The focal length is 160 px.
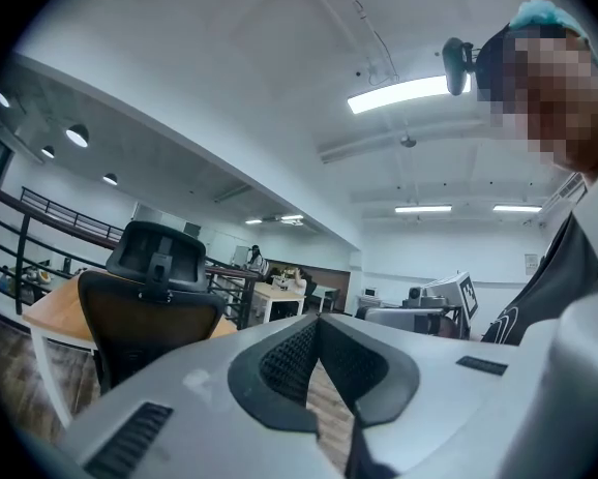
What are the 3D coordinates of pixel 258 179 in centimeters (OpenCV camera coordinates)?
(-59.9, -86.4, 215.6)

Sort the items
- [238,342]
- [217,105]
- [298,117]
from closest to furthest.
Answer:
[238,342] < [217,105] < [298,117]

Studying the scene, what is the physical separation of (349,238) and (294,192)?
7.368ft

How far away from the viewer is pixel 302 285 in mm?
3209

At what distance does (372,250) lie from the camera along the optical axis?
4.68m

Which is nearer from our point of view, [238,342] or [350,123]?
[238,342]

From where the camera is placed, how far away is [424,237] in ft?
12.42

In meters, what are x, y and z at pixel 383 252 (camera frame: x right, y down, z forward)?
(2.627, 0.429, 4.452)

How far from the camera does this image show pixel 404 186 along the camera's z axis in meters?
3.04

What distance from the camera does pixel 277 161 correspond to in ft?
7.93

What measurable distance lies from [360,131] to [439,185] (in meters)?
2.26

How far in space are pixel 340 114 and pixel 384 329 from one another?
280.3 centimetres

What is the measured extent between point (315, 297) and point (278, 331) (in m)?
5.32

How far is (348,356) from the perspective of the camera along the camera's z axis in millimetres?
73

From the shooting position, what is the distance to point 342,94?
5.412 ft

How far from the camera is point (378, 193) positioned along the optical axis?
11.810ft

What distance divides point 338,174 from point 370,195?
3.654 feet

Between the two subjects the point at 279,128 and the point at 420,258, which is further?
the point at 420,258

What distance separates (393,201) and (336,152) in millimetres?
2152

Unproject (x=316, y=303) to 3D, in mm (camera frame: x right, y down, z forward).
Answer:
(549, 2156, 4983)

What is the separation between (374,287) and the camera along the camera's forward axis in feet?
14.20

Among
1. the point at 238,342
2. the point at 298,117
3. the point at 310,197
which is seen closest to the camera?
the point at 238,342

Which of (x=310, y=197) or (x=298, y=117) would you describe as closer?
(x=298, y=117)
